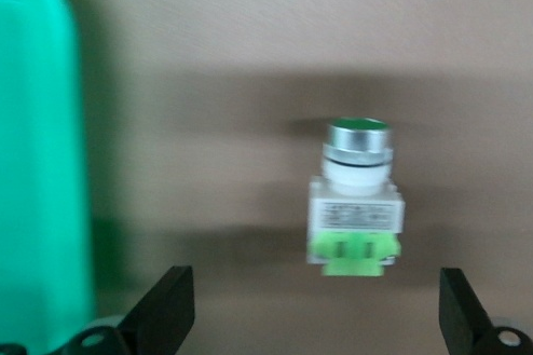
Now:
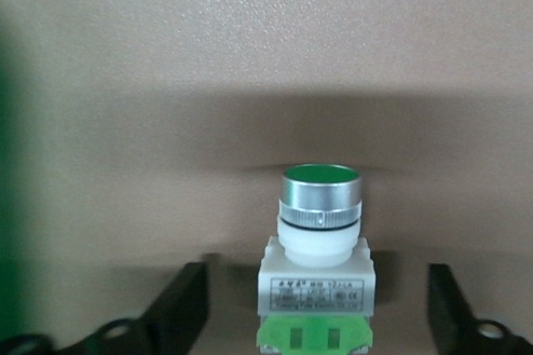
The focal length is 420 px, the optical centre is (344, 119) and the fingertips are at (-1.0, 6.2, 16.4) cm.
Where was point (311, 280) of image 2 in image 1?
[351, 204]
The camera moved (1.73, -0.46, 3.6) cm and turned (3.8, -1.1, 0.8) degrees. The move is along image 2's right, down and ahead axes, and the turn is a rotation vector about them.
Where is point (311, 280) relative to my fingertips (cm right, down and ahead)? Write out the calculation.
Match in image 1: (351, 204)
Lens distortion: small
Corrected for the turn = (351, 204) rotated by (-3.8, 1.1, -0.8) degrees = (361, 233)
Shift in x = 361 - 311 = 50 px
Pixels from centre = 361 - 344 = 17 px
Depth = (focal length × move right - pixels from centre × move ahead) / shift = (420 × 1.73 - 17 × 3.6) / 50 = (726.6 - 61.2) / 50 = 665.4 / 50 = 13.3 cm
Right of the camera = (x - centre x) × depth / focal length = (311 - 344) × 13.3 / 420 = -1.0 cm
Down from the camera = (y - centre y) × depth / focal length = (280 - 119) × 13.3 / 420 = 5.1 cm
Offset = (right, down, depth) - fingertips = (-1.0, 5.1, 13.3) - (-1.0, 6.2, 16.4) = (0.0, -1.1, -3.1) cm
If I closed now, would that point be between the fingertips? maybe
